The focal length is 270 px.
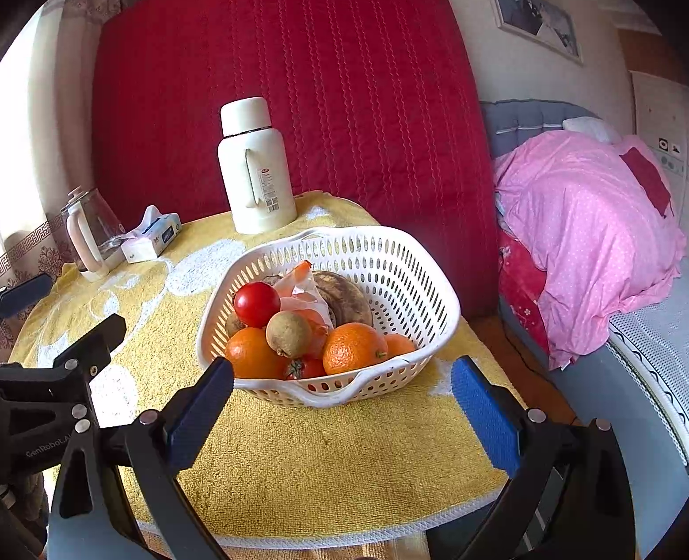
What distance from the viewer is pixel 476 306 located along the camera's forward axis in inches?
46.28

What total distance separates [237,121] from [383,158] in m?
0.682

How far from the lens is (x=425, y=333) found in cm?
18.7

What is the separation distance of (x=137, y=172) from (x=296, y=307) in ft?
3.795

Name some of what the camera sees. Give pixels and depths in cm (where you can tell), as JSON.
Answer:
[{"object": "brown kiwi", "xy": [288, 332], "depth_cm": 14.2}, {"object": "white perforated basket", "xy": [413, 276], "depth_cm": 22.1}, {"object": "pink quilt", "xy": [581, 241]}, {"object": "red tomato", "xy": [257, 302], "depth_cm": 16.0}, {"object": "dark banana", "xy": [343, 293], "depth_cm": 23.4}]

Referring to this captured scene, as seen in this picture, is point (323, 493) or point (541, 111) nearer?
point (323, 493)

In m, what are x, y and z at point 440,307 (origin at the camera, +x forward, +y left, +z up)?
(0.170, -0.063, -0.018)

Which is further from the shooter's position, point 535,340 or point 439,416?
point 535,340

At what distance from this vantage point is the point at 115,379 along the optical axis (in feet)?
0.658

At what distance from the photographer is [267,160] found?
0.410 meters

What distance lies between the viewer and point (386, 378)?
14.3cm

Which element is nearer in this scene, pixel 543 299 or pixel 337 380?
pixel 337 380

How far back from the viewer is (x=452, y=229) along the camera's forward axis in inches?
41.26

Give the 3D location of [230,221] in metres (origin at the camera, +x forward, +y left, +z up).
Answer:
(0.527, 0.239, 0.123)

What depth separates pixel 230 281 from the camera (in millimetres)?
216

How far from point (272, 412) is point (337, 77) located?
1082 millimetres

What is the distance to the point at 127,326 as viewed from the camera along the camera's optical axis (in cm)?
27.5

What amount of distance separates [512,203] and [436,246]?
0.441 m
